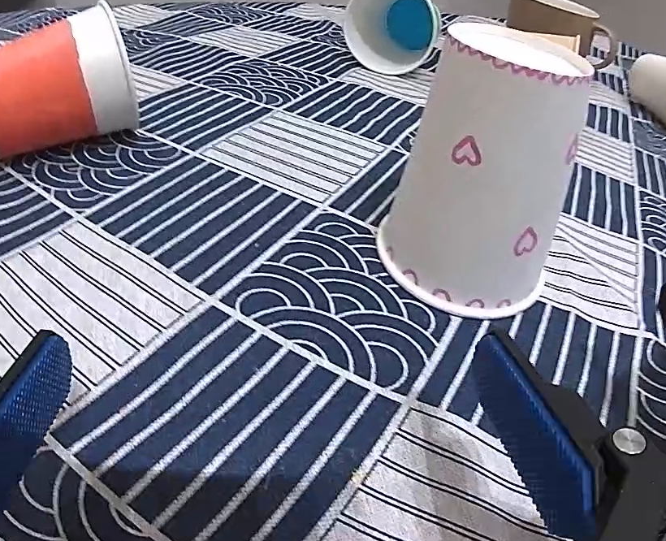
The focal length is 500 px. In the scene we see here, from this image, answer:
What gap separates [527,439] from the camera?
3.66 inches

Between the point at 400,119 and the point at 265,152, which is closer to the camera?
the point at 265,152

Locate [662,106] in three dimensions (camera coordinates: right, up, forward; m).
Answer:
(0.303, 0.131, 0.364)

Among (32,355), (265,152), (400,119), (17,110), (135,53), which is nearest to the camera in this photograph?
(32,355)

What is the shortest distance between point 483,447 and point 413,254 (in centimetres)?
7.5

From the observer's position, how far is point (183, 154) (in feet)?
0.794

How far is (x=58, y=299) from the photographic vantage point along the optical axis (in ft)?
0.519

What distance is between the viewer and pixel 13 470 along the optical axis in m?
0.077

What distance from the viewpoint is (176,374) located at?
14.5 centimetres

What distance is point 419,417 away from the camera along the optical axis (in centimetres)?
14.5

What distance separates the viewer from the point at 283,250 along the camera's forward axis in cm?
19.7

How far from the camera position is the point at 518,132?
14.1 centimetres

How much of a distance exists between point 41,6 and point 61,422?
1089mm

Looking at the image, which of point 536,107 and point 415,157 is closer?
point 536,107

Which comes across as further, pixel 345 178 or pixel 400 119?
pixel 400 119

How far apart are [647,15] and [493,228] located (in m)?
1.015

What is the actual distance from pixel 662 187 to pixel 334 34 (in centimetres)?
32.2

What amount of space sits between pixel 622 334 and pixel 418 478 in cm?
11.0

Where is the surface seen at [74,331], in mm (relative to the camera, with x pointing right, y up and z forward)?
(-84, -23, 149)

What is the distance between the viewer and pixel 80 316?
155 mm

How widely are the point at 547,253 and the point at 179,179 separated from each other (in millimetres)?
164

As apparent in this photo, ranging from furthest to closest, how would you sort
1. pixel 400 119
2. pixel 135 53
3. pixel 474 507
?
pixel 135 53 > pixel 400 119 > pixel 474 507

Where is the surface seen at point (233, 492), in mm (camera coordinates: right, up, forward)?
(-24, -59, 120)
